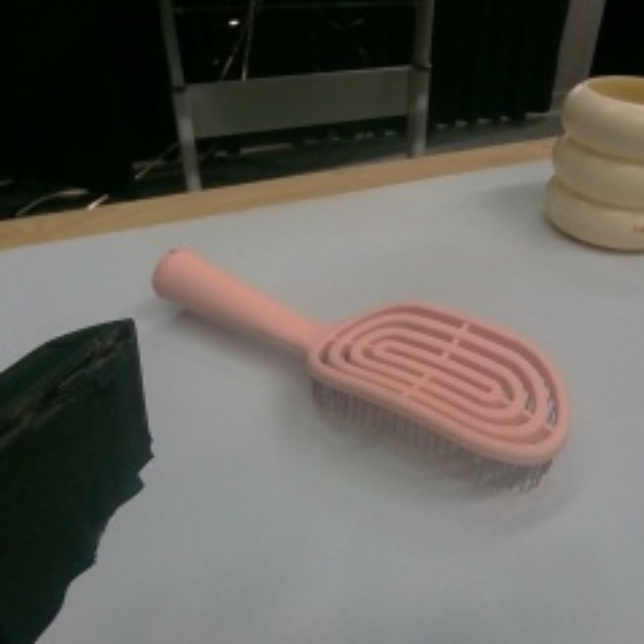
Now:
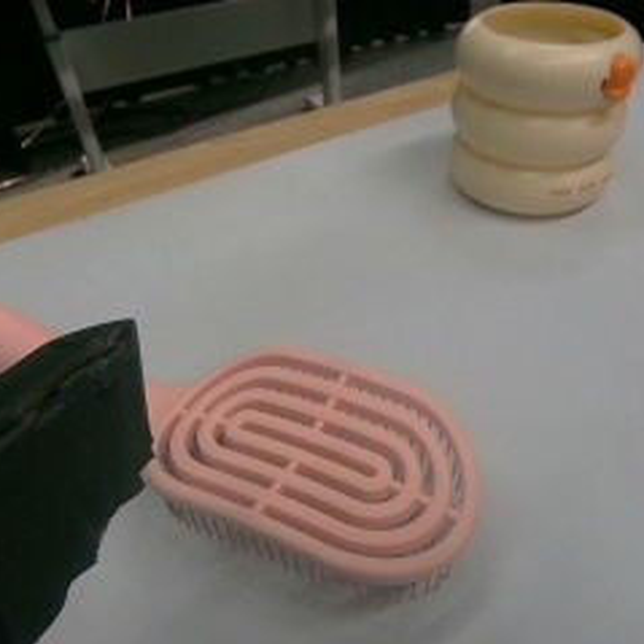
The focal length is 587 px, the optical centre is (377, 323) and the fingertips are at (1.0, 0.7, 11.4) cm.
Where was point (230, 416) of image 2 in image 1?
[374, 343]
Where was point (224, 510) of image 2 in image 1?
[380, 393]
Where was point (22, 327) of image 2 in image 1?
[211, 270]
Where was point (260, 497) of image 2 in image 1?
[404, 389]
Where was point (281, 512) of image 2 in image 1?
[421, 400]
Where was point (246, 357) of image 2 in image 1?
[388, 306]
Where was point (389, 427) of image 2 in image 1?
[500, 362]
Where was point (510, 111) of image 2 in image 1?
[606, 158]
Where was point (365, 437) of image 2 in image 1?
[481, 367]
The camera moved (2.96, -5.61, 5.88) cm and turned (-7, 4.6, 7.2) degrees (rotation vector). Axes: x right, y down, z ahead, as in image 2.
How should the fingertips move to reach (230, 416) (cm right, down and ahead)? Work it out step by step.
In image 1: (374, 343)
Lens distortion: small
Without the rotation = (374, 343) rotated by (7, -4.6, -7.2) degrees = (325, 274)
Parallax in y = 274 − 416 = -142 px
Pixels from centre = 274 − 323 = -49 px
Depth = (focal length × move down − pixels from centre × move ahead) ÷ parallax = (587 × (-5.61) − (-49) × 5.88) ÷ (-142) = (-3293.07 − (-288.12)) ÷ (-142) = -3004.95 ÷ (-142) = 21.2 cm
Right of the camera = (x − centre x) × depth ÷ focal length = (230 − 377) × 21.2 ÷ 587 = -5.3 cm
Down from the camera = (y − centre y) × depth ÷ focal length = (416 − 323) × 21.2 ÷ 587 = 3.4 cm
Offset = (right, down, depth) − fingertips = (-5.3, 3.4, 21.2) − (1.0, 0.7, 11.4) = (-6.3, 2.7, 9.8) cm
Between the fingers? no
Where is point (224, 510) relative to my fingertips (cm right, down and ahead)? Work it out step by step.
In image 1: (380, 393)
Lens distortion: small
Without the rotation = (380, 393) rotated by (7, -4.6, -7.2) degrees = (337, 323)
Parallax in y = 323 − 510 = -187 px
Pixels from centre = 323 − 323 = 0 px
Depth = (focal length × move down − pixels from centre × move ahead) ÷ parallax = (587 × (-5.61) − 0 × 5.88) ÷ (-187) = (-3293.07 − 0) ÷ (-187) = -3293.07 ÷ (-187) = 17.6 cm
Right of the camera = (x − centre x) × depth ÷ focal length = (224 − 377) × 17.6 ÷ 587 = -4.6 cm
Down from the camera = (y − centre y) × depth ÷ focal length = (510 − 323) × 17.6 ÷ 587 = 5.6 cm
Offset = (right, down, depth) − fingertips = (-4.6, 5.6, 17.6) − (1.0, 0.7, 11.4) = (-5.6, 4.9, 6.2) cm
Between the fingers? no
